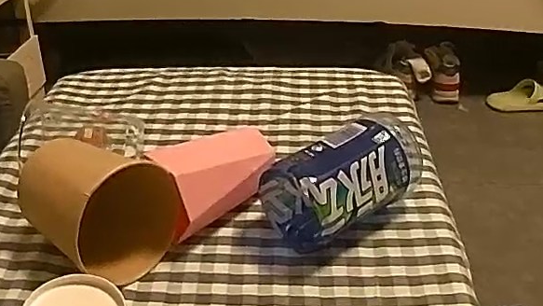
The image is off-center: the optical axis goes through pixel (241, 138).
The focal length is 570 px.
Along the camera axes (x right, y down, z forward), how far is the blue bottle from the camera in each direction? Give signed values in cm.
6.5, 3.1, 37.1
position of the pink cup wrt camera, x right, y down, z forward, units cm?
-1.8, 2.9, 40.0
